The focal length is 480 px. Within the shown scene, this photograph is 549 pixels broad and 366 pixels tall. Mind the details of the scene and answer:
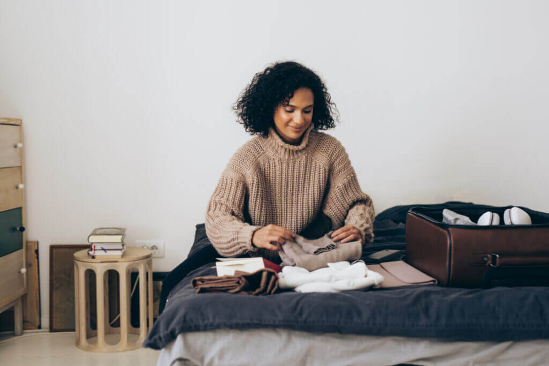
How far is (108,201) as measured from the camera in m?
2.28

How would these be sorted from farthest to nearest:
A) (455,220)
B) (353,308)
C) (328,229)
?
1. (328,229)
2. (455,220)
3. (353,308)

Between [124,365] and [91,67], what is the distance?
1334 millimetres

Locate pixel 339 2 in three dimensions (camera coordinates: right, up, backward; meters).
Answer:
(0.32, 0.89, -2.35)

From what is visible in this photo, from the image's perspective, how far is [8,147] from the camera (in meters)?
2.06

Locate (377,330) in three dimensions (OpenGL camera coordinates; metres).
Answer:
(0.21, -0.31, -0.99)

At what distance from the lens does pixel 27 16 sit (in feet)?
7.14

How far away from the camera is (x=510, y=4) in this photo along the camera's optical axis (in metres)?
2.44

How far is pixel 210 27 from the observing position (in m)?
2.29

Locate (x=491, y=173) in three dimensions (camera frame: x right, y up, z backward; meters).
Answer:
(1.15, 0.05, -2.51)

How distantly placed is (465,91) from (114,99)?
1751mm

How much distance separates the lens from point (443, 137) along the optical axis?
8.07ft

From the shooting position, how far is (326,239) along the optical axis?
143cm

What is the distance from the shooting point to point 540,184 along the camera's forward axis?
8.35 feet

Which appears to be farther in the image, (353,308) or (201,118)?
(201,118)

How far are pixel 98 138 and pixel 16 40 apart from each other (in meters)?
0.57

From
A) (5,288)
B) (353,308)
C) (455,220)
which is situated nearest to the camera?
(353,308)

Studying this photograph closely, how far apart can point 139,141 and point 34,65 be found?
1.91ft

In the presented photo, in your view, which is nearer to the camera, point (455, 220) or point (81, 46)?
point (455, 220)

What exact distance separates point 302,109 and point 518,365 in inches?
35.9

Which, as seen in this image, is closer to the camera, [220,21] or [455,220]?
[455,220]

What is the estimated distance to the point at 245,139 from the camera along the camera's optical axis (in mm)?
2344

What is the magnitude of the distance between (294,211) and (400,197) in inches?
42.5
